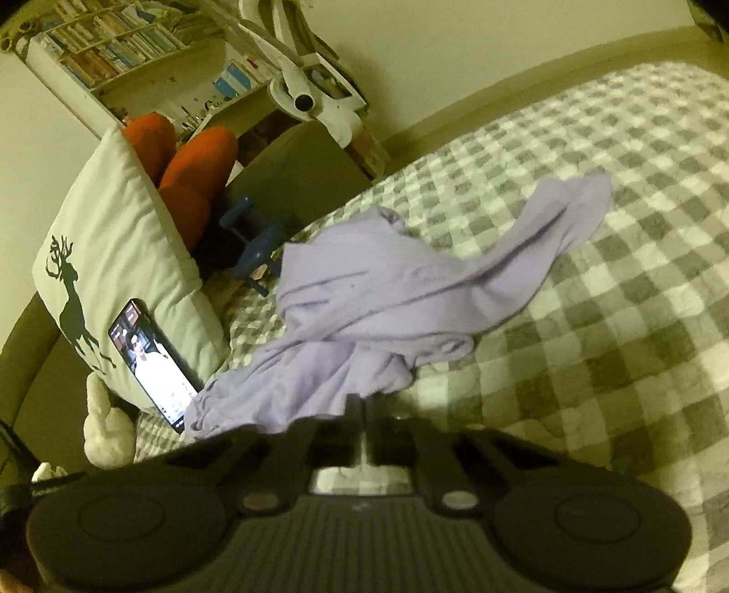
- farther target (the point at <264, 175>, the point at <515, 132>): the point at <264, 175>
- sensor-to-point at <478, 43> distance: 112.5 cm
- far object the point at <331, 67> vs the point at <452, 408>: the point at <331, 67>
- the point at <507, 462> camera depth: 6.6 cm
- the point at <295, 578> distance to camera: 3.5 cm
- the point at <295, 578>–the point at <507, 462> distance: 5.1 cm
